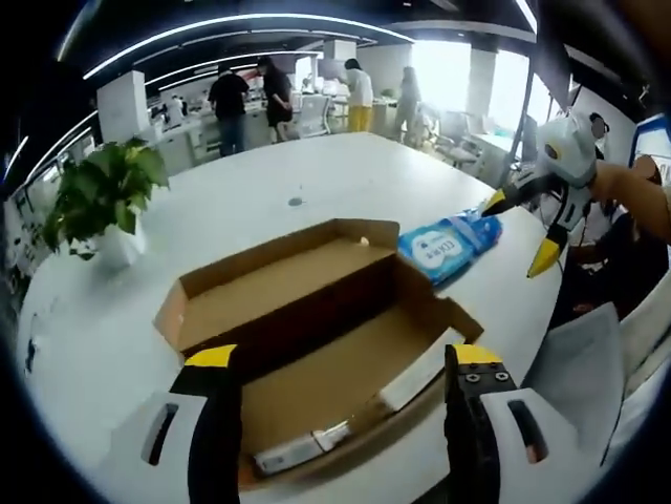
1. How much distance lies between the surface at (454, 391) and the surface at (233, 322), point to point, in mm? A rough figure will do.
~207 mm
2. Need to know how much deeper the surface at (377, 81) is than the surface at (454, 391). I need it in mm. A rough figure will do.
The surface at (377, 81) is farther by 4151 mm.
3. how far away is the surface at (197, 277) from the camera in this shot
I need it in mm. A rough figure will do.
Looks like 292 mm.
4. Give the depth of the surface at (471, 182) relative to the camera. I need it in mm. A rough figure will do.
Roughly 714 mm.
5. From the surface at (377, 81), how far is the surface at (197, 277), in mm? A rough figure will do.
Around 5831 mm, point to point.
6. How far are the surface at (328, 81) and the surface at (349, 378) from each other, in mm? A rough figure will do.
Approximately 4006 mm.
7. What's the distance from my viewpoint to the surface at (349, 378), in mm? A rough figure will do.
The camera is 239 mm from the surface at (349, 378).
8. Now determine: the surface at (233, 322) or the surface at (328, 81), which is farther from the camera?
The surface at (328, 81) lies farther out.
